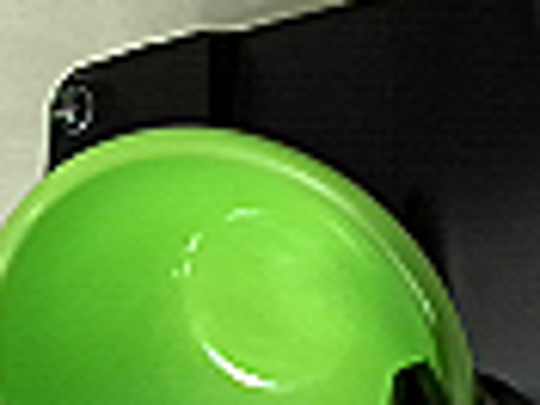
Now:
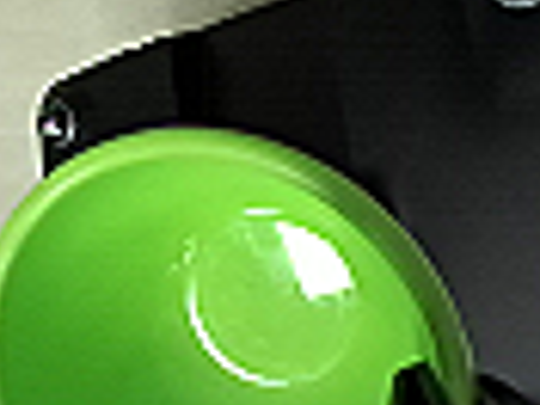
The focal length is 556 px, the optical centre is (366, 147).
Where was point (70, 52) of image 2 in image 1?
[86, 46]
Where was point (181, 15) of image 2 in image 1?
[208, 19]
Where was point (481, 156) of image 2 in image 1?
out of view
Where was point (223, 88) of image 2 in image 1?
[259, 88]
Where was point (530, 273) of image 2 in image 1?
out of view
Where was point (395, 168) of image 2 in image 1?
[448, 181]
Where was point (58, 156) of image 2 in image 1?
[71, 142]
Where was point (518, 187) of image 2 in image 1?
out of view
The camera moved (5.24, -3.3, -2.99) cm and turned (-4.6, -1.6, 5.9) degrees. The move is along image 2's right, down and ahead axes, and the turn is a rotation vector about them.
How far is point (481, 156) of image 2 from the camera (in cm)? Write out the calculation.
Same point in image 1: out of view, so can't triangulate
Depth by eye ≈ 43.7 cm
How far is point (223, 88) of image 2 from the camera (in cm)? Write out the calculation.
Same point in image 1: (259, 88)
Lens distortion: small
With the camera's turn undone = (259, 88) rotated by (4.6, 1.6, -5.9) degrees = (266, 54)
Shift in x = 266 − 223 = 43 px
Pixels from centre = 266 − 366 = -100 px
Depth = (focal length × move right − pixels from centre × move ahead) ÷ shift = (556 × 5.24 − (-100) × (-2.99)) ÷ 43 = (2913.44 − 299) ÷ 43 = 2614.44 ÷ 43 = 60.8 cm
